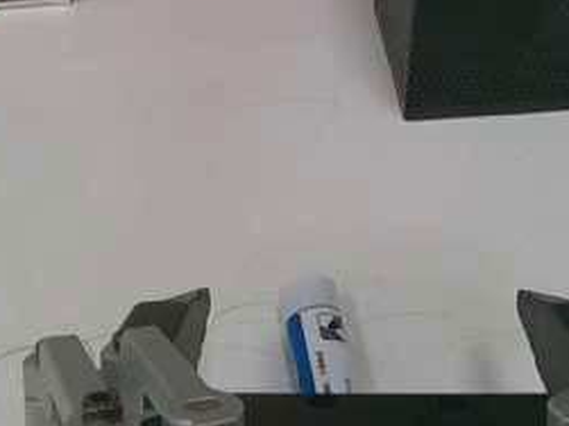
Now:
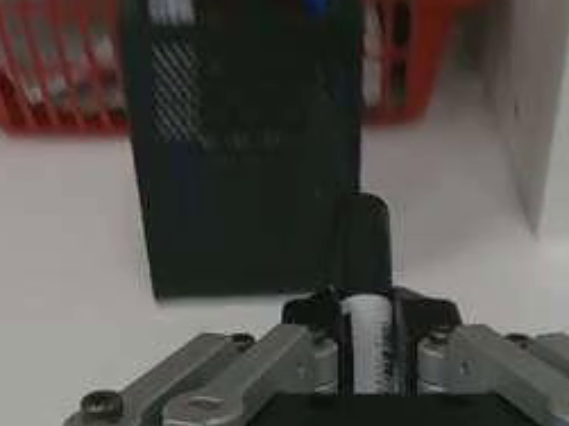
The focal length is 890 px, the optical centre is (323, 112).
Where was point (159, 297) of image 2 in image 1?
[410, 120]
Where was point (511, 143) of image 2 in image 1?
out of view
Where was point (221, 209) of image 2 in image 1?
[488, 28]
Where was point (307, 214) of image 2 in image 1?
[566, 31]
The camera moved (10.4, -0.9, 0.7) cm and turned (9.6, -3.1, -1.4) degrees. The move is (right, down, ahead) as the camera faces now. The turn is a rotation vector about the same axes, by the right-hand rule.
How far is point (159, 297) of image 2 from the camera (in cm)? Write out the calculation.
Match in image 1: (410, 120)
Lens distortion: small
Corrected for the turn = (410, 120) rotated by (-9.6, 3.1, 1.4) degrees = (459, 274)
Shift in x = 459 - 159 = 300 px
Pixels from centre = 459 - 323 = 136 px
Depth = (focal length * move right - pixels from centre * move ahead) / shift = (890 * 10.4 - 136 * 0.7) / 300 = (9256 - 95.2) / 300 = 9160.8 / 300 = 30.5 cm
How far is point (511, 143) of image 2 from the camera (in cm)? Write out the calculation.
Match in image 1: out of view, so can't triangulate
Depth by eye ~ 37.0 cm
